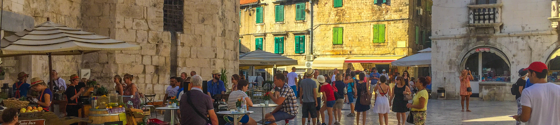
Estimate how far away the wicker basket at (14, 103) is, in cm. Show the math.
Edge pixels: (2, 102), (28, 103)
Actual span ≈ 36.6 cm
Apparent span = sqrt((28 - 2)^2 + (103 - 102)^2) = 26 px
Focal length ≈ 460 px
Depth = focal length * actual span / apparent span = 460 * 36.6 / 26 = 647.5 cm
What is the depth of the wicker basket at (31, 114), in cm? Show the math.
Edge pixels: (18, 115), (43, 114)
Actual span ≈ 32.5 cm
Apparent span = sqrt((43 - 18)^2 + (115 - 114)^2) = 25 px
Depth = focal length * actual span / apparent span = 460 * 32.5 / 25 = 598.0 cm
